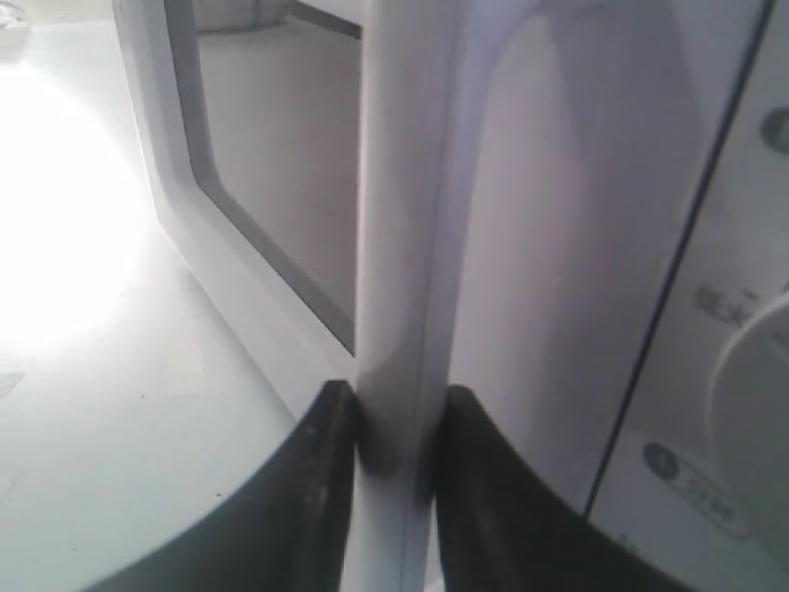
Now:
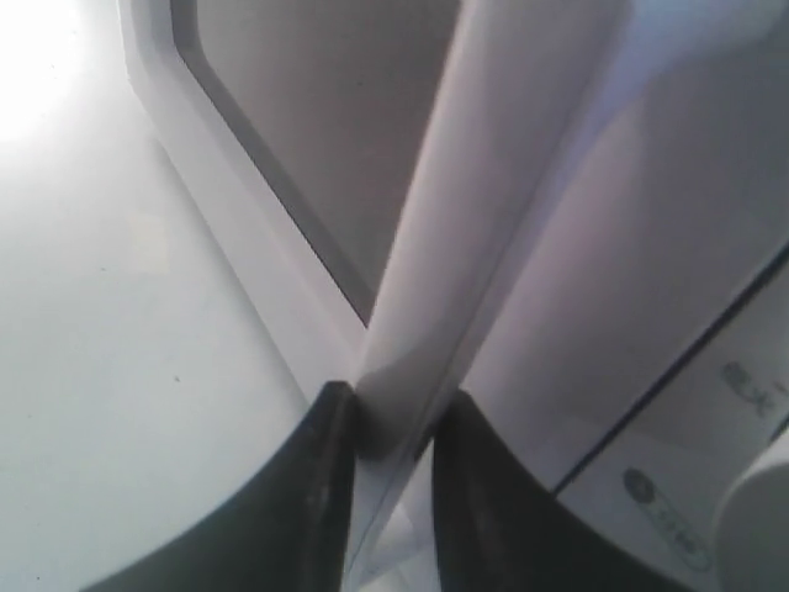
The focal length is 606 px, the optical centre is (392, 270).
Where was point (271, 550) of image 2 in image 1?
on the gripper
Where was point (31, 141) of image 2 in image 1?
[55, 290]
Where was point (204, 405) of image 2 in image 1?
hidden
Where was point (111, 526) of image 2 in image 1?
out of view
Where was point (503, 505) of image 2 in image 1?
on the gripper
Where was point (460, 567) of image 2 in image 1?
on the gripper
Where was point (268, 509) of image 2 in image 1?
on the gripper
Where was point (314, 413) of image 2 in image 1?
on the gripper
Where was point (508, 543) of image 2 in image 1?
on the gripper
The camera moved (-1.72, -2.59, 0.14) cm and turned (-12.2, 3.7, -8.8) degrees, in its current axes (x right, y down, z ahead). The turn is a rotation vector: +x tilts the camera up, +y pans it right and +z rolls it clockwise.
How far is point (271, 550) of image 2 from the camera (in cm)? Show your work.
Match in image 1: it moves with the camera, so can't triangulate
Depth ≈ 6.5 cm
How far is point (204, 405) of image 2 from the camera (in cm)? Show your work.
Match in image 1: hidden, so can't triangulate
Depth ≈ 26.9 cm
